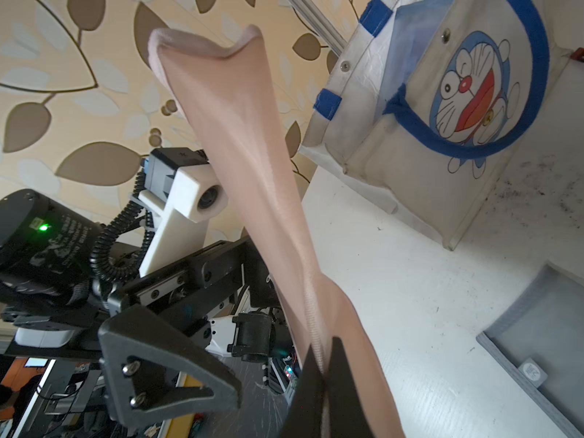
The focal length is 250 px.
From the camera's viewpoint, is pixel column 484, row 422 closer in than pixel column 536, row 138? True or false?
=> true
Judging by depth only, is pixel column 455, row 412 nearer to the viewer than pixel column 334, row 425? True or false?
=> false
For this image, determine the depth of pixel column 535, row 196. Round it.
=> approximately 29cm
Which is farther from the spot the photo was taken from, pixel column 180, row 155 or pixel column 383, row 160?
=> pixel column 383, row 160
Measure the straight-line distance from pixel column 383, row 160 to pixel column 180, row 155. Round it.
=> approximately 20cm
